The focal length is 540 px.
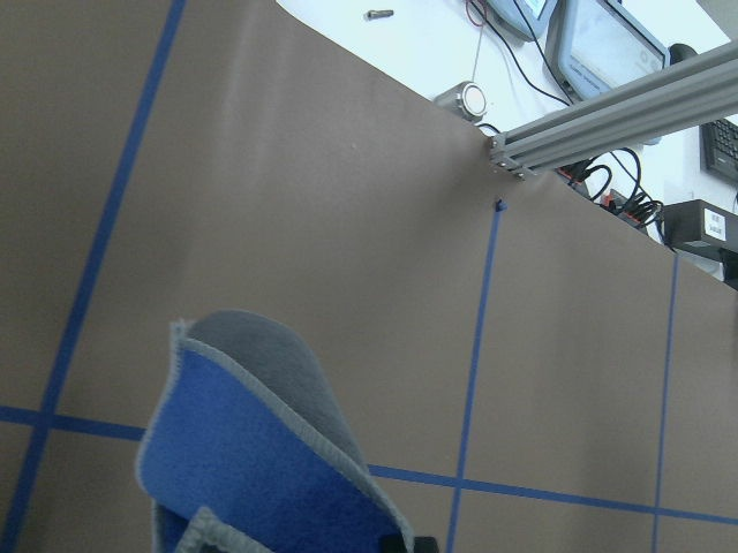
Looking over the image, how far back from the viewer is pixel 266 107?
495 mm

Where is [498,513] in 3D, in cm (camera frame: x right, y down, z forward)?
(14.7, 26.6, 61.1)

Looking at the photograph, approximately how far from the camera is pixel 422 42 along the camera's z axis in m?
0.745

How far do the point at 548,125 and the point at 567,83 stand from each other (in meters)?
0.384

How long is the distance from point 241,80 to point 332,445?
383 mm

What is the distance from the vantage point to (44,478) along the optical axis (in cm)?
37.7

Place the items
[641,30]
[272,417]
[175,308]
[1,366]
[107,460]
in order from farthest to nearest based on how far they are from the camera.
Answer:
[641,30] → [175,308] → [107,460] → [1,366] → [272,417]

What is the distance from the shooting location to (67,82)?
40.6 centimetres

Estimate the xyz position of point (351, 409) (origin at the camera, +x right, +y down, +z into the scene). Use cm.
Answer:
(-1.8, 12.6, 51.8)

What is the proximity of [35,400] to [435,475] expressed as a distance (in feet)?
1.244

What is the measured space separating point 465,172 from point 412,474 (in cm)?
34.0

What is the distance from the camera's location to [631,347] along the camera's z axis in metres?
0.780

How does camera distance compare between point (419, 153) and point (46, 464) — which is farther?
point (419, 153)

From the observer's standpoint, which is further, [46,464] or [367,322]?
[367,322]

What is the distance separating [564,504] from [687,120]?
1.539ft

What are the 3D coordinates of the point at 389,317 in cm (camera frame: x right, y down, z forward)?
(2.0, 3.9, 55.1)

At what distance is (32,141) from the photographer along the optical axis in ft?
1.281

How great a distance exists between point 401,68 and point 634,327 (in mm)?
501

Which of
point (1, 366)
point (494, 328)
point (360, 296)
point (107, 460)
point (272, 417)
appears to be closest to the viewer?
point (272, 417)

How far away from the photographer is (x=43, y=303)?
0.386m

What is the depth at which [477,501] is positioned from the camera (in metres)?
0.595

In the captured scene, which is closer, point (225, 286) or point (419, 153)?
point (225, 286)

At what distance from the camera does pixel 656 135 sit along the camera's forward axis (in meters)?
0.528
